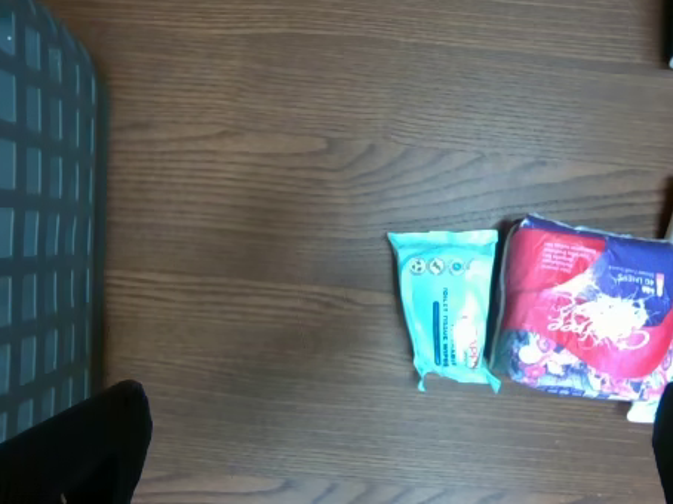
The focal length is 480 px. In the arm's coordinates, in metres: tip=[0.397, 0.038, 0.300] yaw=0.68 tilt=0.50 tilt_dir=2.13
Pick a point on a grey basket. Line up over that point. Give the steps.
Grey basket: pixel (11, 165)
Spot straight below the gripper: (367, 293)
Offset right in the image ≈ -0.193 m
Offset up in the image ≈ 0.078 m
Image right, in the arm's axes = (cos(yaw), sin(yaw)) = (cos(0.68), sin(0.68)) = (0.778, 0.629)
Image up, in the arm's axes = (-sin(yaw), cos(yaw)) = (-0.629, 0.778)
Move = offset right * image right + offset up * image up = -0.193 * (0.778, 0.629) + 0.078 * (-0.629, 0.778) = (-0.199, -0.061) m
New position = tip + move = (0.397, 0.038) + (-0.199, -0.061) = (0.198, -0.023) m
Distance to move = sqrt((-0.199)^2 + (-0.061)^2) = 0.208 m
Lined up to begin with (within 0.02 m)? 0.208 >= 0.02, so no
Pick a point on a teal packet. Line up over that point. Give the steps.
Teal packet: pixel (445, 258)
Spot straight below the gripper: (367, 293)
Offset right in the image ≈ 0.061 m
Offset up in the image ≈ 0.029 m
Image right, in the arm's axes = (cos(yaw), sin(yaw)) = (cos(0.68), sin(0.68)) = (0.778, 0.629)
Image up, in the arm's axes = (-sin(yaw), cos(yaw)) = (-0.629, 0.778)
Move = offset right * image right + offset up * image up = 0.061 * (0.778, 0.629) + 0.029 * (-0.629, 0.778) = (0.029, 0.061) m
New position = tip + move = (0.397, 0.038) + (0.029, 0.061) = (0.426, 0.099) m
Distance to move = sqrt(0.029^2 + 0.061^2) = 0.068 m
Lined up to begin with (within 0.02 m)? 0.068 >= 0.02, so no
